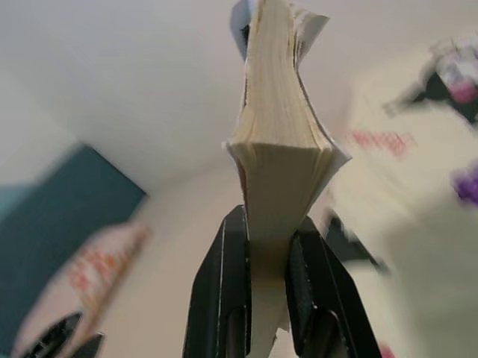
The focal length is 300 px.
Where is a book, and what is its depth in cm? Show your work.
Pixel: (286, 156)
Edge pixels: (240, 181), (335, 171)
Apparent span = sqrt((335 - 240)**2 + (181 - 171)**2) = 96 px
True span ~ 2.2 cm
Distance from the camera = focal length * true span / apparent span = 300 * 2.2 / 96 = 6.9 cm
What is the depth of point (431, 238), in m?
0.404
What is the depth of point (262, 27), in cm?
11.3
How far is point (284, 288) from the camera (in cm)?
8.7
